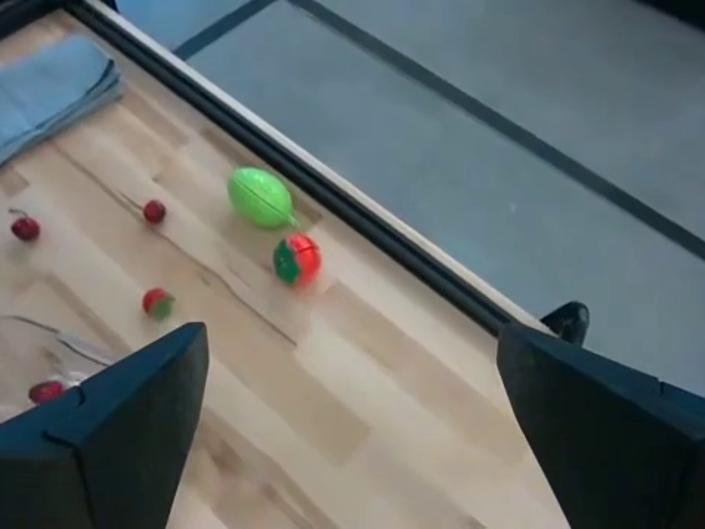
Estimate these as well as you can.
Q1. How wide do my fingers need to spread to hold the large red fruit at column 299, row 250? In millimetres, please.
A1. Maybe 44 mm.

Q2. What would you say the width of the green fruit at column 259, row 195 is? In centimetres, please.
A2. 4.7 cm wide.

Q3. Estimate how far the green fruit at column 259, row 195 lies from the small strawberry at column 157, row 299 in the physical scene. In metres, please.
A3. ~0.132 m

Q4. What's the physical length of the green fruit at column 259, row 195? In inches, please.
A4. around 2.9 in

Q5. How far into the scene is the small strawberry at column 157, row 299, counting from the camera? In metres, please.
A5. It's 0.424 m away.

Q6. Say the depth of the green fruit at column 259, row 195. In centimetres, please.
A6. 45.8 cm from the camera.

